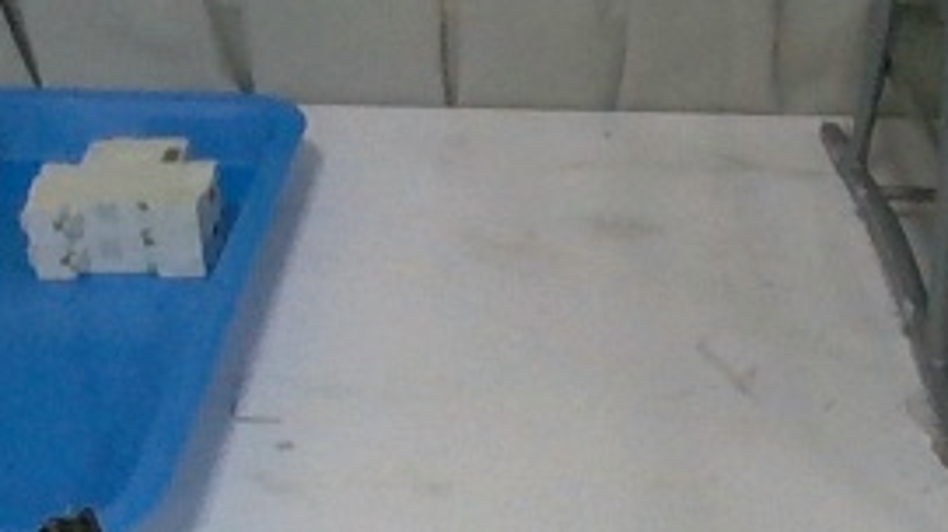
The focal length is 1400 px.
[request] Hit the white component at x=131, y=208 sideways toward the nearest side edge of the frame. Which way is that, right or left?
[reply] Left
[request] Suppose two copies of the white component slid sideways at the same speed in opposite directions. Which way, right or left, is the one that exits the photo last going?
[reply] Right
